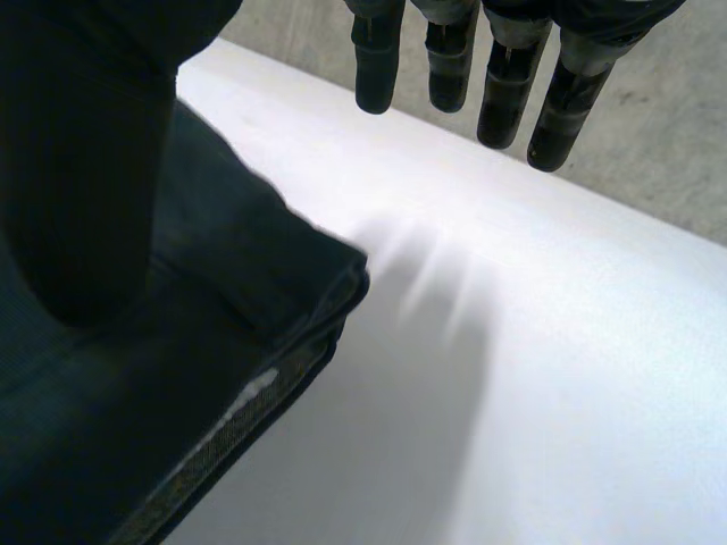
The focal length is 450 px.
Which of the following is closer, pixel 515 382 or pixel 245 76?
pixel 515 382

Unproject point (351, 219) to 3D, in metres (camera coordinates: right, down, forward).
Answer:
(-0.005, -0.030, 0.278)

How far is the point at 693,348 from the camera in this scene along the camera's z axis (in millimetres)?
276

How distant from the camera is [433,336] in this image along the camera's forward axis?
8.16 inches

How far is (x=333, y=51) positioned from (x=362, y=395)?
0.529 meters

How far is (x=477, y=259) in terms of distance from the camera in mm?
287

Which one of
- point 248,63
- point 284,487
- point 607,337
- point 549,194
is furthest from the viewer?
point 248,63

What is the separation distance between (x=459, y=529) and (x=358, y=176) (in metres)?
0.256

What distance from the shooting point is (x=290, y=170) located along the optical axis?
1.019 ft

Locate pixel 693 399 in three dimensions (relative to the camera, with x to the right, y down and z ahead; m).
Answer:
(0.174, 0.068, 0.231)

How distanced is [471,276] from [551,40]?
36.9 centimetres

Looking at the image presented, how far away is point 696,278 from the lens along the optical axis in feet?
1.271

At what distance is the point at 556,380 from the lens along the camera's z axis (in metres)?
0.208

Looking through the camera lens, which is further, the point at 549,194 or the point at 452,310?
the point at 549,194

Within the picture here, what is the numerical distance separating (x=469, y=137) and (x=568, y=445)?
455mm

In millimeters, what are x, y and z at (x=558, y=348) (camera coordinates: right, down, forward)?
(103, 41, 230)

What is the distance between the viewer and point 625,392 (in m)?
0.217

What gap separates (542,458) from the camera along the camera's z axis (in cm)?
17.0

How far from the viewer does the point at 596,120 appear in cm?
50.9

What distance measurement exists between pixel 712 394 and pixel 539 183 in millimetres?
300

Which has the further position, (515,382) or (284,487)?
(515,382)

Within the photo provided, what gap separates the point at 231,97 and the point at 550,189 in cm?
34.4

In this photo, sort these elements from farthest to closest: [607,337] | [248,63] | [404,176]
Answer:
1. [248,63]
2. [404,176]
3. [607,337]
